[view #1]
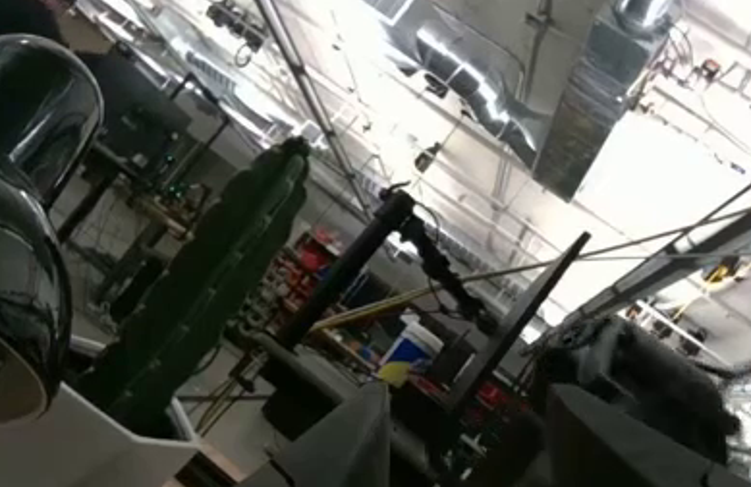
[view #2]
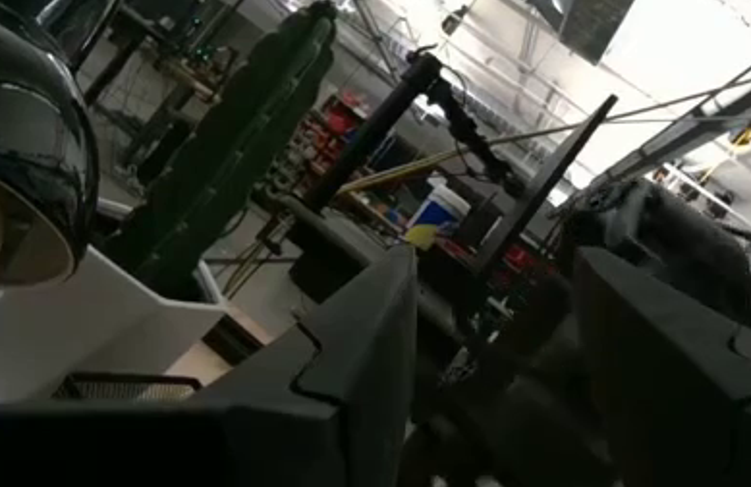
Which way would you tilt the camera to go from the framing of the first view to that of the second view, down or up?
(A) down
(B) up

A

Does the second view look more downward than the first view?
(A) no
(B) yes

B

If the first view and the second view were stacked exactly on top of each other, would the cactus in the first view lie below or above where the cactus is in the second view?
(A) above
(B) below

B

